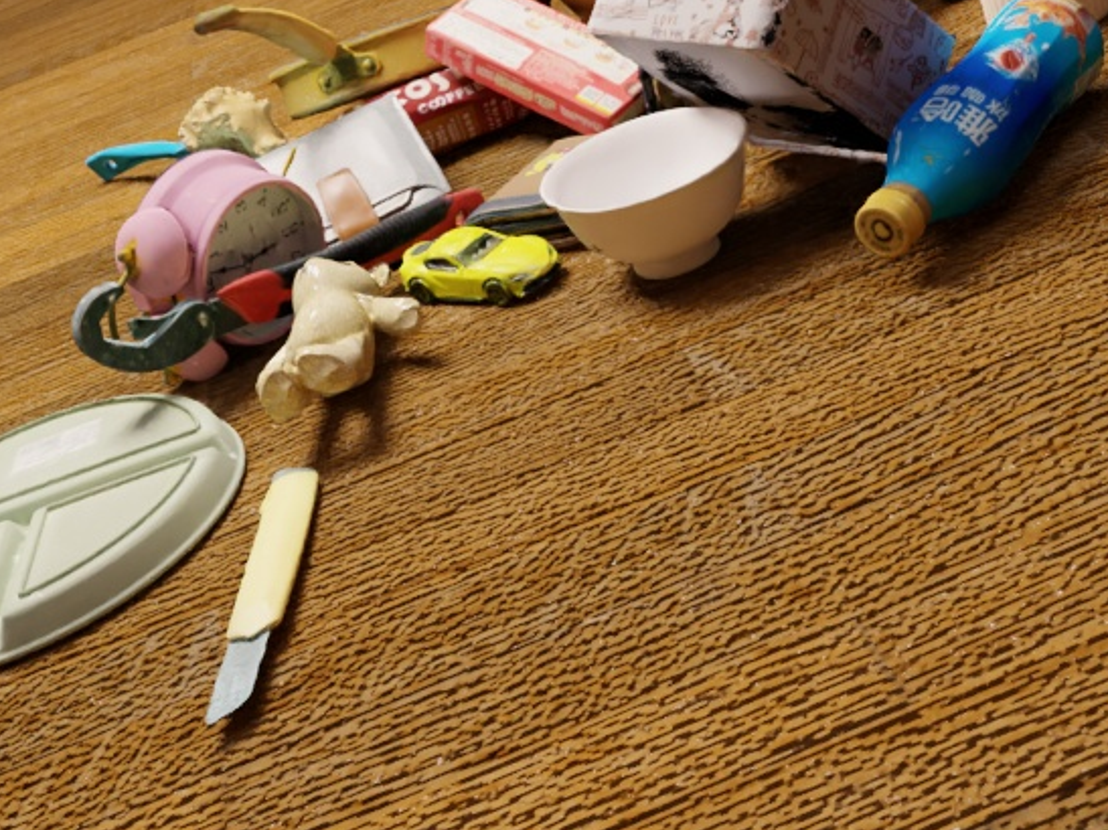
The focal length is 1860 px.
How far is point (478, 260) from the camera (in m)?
1.059
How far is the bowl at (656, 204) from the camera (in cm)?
101.6
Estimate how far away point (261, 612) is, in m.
0.836
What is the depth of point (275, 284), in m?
1.069
